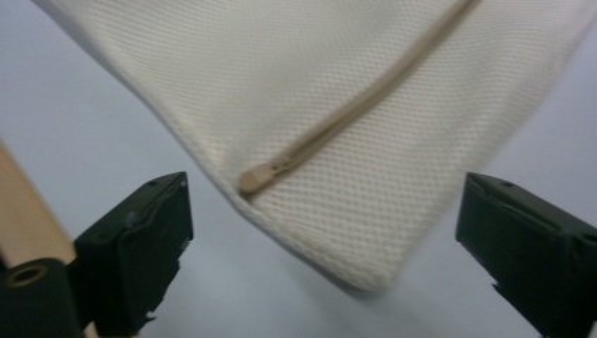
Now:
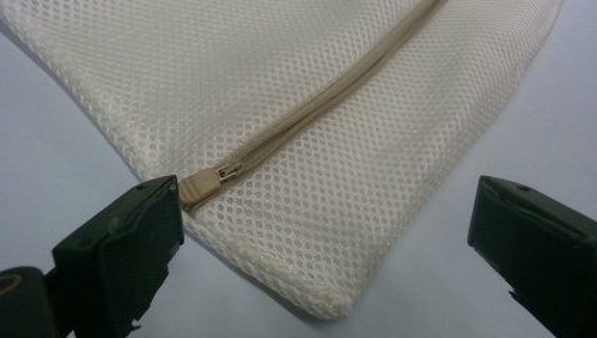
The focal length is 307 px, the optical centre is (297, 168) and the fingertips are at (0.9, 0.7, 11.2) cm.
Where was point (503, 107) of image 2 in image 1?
[541, 100]
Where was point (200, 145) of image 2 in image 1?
[256, 146]
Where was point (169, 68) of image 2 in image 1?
[228, 85]
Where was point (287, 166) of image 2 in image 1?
[330, 161]
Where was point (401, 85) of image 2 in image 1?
[433, 85]
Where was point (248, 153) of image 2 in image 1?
[296, 151]
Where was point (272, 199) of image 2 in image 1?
[317, 189]
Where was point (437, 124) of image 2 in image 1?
[469, 119]
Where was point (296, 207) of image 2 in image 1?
[338, 195]
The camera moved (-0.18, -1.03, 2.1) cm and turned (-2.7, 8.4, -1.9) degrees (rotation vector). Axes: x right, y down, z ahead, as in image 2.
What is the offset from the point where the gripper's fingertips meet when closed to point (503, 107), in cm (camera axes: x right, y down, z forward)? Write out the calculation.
In image 1: (541, 100)
Lens distortion: small
Without the rotation = (541, 100) rotated by (2.7, -8.4, 1.9) degrees = (479, 99)
Parallax in x = 479 - 503 = -24 px
Pixels from centre = 479 - 297 = 182 px
Depth = (focal length * move right - pixels from centre * move ahead) / parallax = (307 * (-0.18) - 182 * 2.1) / (-24) = (-55.26 - 382.2) / (-24) = -437.46 / (-24) = 18.2 cm
Right of the camera = (x - centre x) * depth / focal length = (503 - 297) * 18.2 / 307 = 12.2 cm
Down from the camera = (y - centre y) * depth / focal length = (107 - 168) * 18.2 / 307 = -3.6 cm
From the fingertips = (right, down, depth) - fingertips = (12.2, -3.6, 18.2) - (0.9, 0.7, 11.2) = (11.3, -4.3, 7.0) cm
Between the fingers? no
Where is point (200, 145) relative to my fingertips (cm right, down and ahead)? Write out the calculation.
In image 1: (256, 146)
Lens distortion: small
Without the rotation = (256, 146) rotated by (2.7, -8.4, 1.9) degrees = (210, 128)
Parallax in y = 128 - 145 = -17 px
Pixels from centre = 128 - 168 = -40 px
Depth = (focal length * move down - pixels from centre * move ahead) / parallax = (307 * (-1.03) - (-40) * 2.1) / (-17) = (-316.21 - (-84)) / (-17) = -232.21 / (-17) = 13.7 cm
Right of the camera = (x - centre x) * depth / focal length = (200 - 297) * 13.7 / 307 = -4.3 cm
Down from the camera = (y - centre y) * depth / focal length = (145 - 168) * 13.7 / 307 = -1.0 cm
From the fingertips = (right, down, depth) - fingertips = (-4.3, -1.0, 13.7) - (0.9, 0.7, 11.2) = (-5.2, -1.7, 2.5) cm
Between the fingers? no
